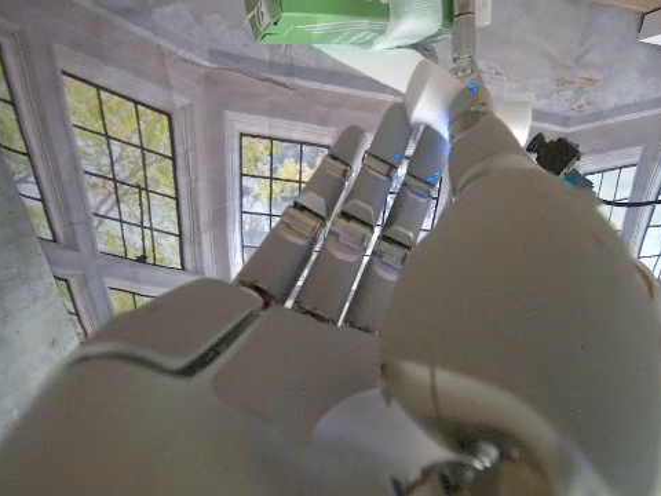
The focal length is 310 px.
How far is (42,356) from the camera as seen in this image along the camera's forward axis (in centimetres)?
89.8

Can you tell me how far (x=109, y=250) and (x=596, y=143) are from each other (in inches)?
41.85

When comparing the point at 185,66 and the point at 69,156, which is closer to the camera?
the point at 185,66

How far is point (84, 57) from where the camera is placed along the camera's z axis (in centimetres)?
57.4

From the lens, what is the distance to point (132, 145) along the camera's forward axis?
61.6 centimetres

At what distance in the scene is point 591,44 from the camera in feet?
1.855

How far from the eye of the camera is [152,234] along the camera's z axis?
670 mm

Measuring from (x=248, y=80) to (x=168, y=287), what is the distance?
0.421 meters

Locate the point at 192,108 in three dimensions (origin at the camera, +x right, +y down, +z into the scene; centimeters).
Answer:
(-23.5, -22.5, 58.8)

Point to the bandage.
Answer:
(426, 86)

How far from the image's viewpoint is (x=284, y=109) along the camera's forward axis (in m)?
0.582

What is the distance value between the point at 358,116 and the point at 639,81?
0.625 m

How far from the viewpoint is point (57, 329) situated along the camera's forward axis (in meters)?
0.945

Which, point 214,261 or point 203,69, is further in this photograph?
point 214,261

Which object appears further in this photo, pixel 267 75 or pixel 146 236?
pixel 146 236

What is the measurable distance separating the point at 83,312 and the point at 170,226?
0.298 meters

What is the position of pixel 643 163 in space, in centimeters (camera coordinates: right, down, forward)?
(73.8, -18.6, 62.2)

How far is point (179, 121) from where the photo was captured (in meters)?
0.597
